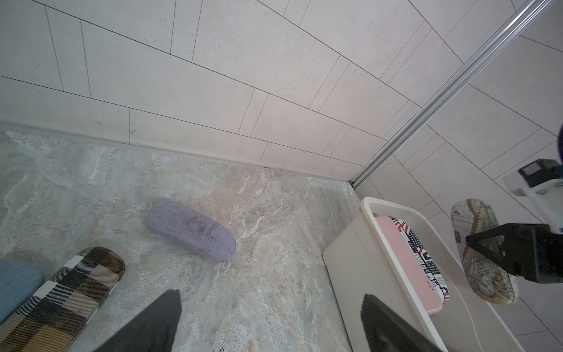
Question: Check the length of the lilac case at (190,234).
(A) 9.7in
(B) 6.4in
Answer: (B)

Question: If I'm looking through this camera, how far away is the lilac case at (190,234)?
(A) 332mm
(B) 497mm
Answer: (A)

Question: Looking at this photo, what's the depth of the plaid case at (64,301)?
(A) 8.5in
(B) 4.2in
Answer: (A)

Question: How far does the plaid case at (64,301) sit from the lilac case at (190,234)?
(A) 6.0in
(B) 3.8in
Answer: (A)

